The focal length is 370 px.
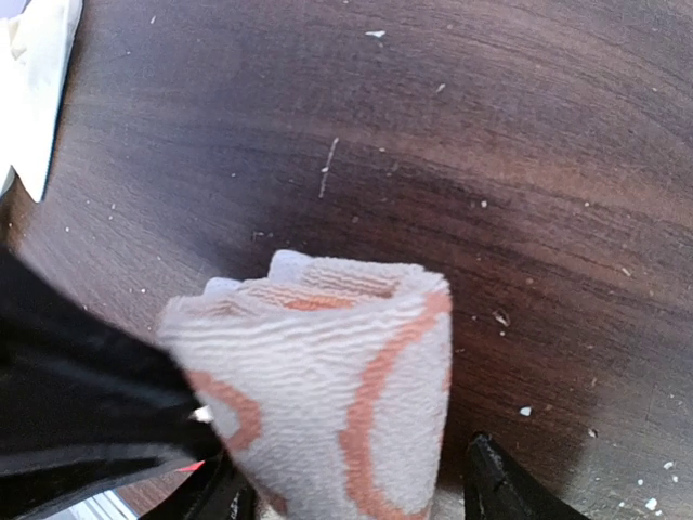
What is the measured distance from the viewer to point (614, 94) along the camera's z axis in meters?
0.073

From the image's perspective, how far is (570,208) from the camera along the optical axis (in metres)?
0.081

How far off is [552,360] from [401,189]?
62mm

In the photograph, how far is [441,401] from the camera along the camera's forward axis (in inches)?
2.63

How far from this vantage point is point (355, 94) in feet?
0.329

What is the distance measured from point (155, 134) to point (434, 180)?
0.117 m

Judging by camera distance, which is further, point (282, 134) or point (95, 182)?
point (95, 182)

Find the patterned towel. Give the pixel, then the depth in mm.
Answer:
(325, 379), 54 mm

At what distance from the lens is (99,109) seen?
0.154 metres

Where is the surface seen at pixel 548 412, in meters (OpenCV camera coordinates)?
(0.054, 0.042, 0.085)

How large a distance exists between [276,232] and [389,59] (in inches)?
2.47

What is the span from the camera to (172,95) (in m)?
0.130

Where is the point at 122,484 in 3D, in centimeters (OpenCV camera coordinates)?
(-5.2, 5.2, 6.1)

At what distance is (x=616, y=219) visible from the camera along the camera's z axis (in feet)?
0.249

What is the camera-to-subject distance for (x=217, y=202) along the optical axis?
0.400ft

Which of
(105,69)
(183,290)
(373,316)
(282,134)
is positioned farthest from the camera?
(105,69)

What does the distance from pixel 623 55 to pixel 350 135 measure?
83 mm

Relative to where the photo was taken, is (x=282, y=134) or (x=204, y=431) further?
(x=282, y=134)
